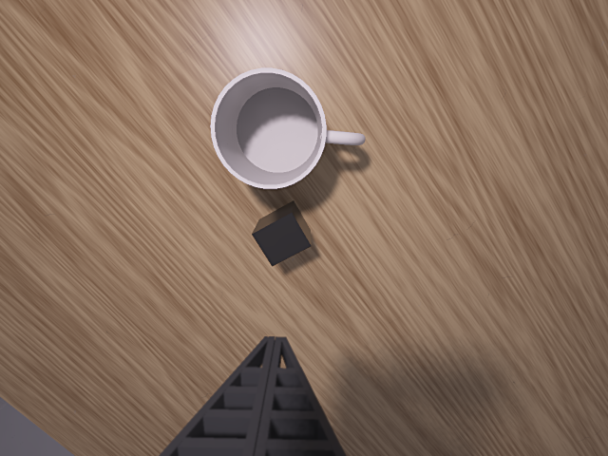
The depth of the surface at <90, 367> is 40.7 cm.
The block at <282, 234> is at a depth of 29.7 cm.
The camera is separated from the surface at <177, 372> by 40.9 cm.
